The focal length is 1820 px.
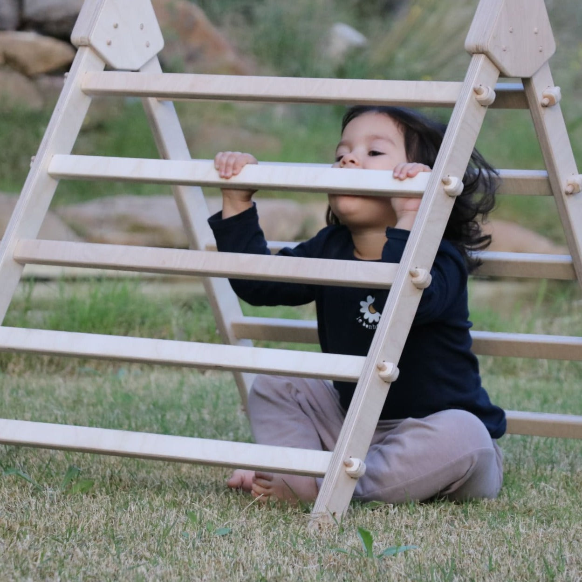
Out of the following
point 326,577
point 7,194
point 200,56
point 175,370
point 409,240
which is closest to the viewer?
point 326,577

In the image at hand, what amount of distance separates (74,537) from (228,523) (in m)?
0.29

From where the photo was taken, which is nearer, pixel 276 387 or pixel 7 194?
pixel 276 387

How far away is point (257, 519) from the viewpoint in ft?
9.51

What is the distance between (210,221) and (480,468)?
0.77 m

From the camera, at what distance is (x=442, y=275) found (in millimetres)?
3312

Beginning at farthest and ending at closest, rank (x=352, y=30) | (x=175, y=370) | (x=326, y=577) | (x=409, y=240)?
1. (x=352, y=30)
2. (x=175, y=370)
3. (x=409, y=240)
4. (x=326, y=577)

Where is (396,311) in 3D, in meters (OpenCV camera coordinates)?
(0.16, 0.03, 2.81)

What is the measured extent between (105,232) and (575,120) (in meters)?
3.62

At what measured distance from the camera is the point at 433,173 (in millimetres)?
2896

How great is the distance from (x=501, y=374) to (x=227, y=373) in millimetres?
1048

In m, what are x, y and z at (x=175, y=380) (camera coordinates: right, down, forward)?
(-0.39, 0.30, 6.19)

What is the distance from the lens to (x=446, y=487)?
3.34 m

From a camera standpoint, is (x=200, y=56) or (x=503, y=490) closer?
(x=503, y=490)

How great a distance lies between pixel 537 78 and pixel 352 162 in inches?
17.4

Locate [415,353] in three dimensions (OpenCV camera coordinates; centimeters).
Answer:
(24, 12, 352)

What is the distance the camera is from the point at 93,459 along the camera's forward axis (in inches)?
149

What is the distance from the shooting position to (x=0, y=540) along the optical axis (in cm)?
257

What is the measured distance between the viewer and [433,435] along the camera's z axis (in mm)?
3254

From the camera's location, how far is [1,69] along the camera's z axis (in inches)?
422

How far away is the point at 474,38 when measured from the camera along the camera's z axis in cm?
300

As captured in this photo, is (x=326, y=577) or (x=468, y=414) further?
(x=468, y=414)

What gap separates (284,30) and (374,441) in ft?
30.0
